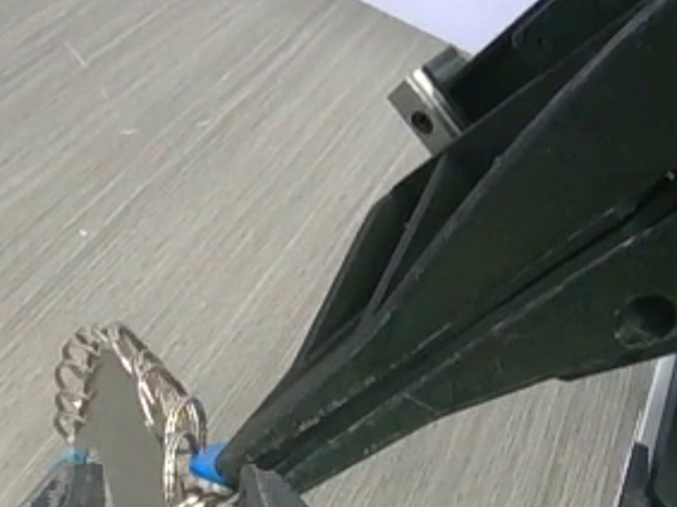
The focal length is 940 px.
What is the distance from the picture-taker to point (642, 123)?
0.15 meters

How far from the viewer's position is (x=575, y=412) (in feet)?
1.61

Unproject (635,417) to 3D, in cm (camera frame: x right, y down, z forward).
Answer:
(15.1, 8.5, 50.3)

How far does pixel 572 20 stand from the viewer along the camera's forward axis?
0.17 meters

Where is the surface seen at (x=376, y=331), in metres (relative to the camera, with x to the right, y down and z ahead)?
(0.006, 0.014, 0.167)

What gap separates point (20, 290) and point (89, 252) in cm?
4.6

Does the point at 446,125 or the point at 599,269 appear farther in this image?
the point at 446,125

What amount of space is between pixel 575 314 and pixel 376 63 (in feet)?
1.82

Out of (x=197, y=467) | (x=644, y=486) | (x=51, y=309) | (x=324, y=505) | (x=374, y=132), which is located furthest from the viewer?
(x=374, y=132)

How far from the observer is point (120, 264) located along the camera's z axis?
0.46m

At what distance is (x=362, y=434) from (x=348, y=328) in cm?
3.5

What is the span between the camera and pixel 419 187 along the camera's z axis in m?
0.21

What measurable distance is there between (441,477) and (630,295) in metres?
0.28

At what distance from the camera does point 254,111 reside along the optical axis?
0.60 meters

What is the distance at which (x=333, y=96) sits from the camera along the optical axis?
2.100 feet

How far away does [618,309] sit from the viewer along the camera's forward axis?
0.16 metres

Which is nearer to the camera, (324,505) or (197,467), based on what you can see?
(197,467)

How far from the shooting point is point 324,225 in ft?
1.75

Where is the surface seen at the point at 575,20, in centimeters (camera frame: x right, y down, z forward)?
(4.0, -3.9, 17.5)

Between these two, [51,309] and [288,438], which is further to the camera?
[51,309]

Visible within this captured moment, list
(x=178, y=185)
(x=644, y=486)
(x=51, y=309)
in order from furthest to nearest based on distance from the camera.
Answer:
1. (x=178, y=185)
2. (x=644, y=486)
3. (x=51, y=309)

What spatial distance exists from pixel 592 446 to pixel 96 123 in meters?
0.32

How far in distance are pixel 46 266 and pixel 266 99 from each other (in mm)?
220
